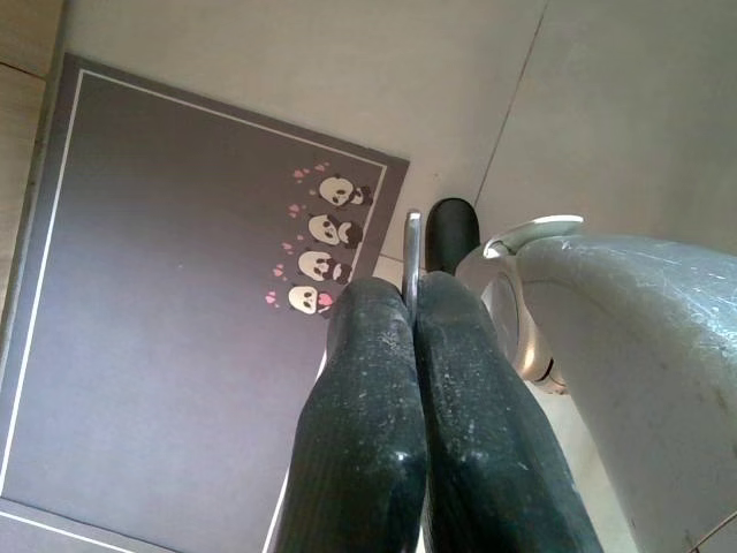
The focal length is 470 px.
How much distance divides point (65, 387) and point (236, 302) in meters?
0.297

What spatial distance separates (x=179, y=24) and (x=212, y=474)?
2.059 feet

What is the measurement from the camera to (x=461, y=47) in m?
0.583

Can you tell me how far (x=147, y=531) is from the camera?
723 mm

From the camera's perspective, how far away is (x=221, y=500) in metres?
0.712

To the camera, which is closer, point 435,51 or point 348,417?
point 348,417

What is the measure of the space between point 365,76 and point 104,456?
26.41 inches

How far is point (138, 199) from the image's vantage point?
630 mm

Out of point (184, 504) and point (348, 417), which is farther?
point (184, 504)

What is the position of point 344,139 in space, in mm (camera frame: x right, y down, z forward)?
(-37, -174, 609)

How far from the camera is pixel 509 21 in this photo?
57.7 cm

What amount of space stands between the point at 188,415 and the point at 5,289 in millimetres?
310

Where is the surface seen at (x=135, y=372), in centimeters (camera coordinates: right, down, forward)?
(-34.7, 14.4, 68.0)

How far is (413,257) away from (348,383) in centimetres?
3.6

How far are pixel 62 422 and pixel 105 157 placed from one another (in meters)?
0.401

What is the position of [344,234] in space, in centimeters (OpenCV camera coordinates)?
(-3.8, -5.4, 63.5)

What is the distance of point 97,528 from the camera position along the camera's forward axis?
2.440ft

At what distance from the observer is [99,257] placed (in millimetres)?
647

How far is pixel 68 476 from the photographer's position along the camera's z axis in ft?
2.335

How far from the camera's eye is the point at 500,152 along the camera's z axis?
60.9 cm
